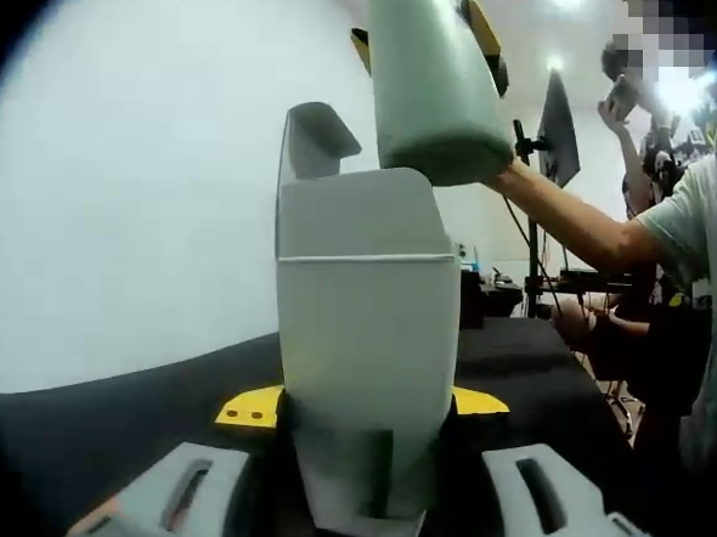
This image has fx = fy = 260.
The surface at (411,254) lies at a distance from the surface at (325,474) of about 9.4cm.
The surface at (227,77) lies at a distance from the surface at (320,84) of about 45.9cm.
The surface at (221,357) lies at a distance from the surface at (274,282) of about 26.3cm.
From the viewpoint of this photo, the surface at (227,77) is 47.4cm away.
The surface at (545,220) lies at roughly 26.4cm from the camera.
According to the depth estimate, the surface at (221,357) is 43.4cm from the camera.
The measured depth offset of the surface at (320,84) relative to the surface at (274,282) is 17.3cm.
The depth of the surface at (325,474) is 8.1cm.
